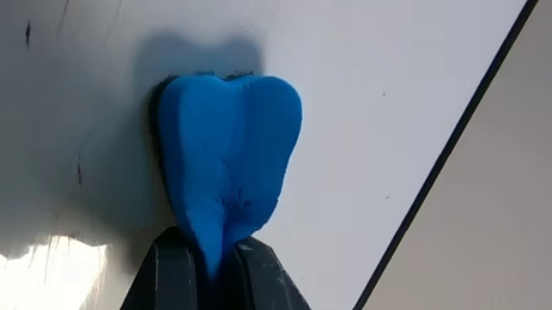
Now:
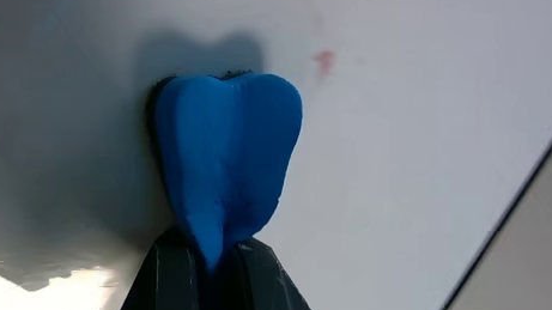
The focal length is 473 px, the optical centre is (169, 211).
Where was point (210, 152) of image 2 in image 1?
moved
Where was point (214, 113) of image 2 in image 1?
moved
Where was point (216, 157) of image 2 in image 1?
moved
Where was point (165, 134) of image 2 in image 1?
on the gripper
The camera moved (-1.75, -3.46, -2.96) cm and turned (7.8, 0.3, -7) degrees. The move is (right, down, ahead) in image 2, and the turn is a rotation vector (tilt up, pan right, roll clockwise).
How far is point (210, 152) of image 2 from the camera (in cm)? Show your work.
In image 1: it moved, so can't triangulate
Depth ~ 10.6 cm
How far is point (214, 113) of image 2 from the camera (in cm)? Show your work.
In image 1: it moved, so can't triangulate
Depth ~ 10.4 cm
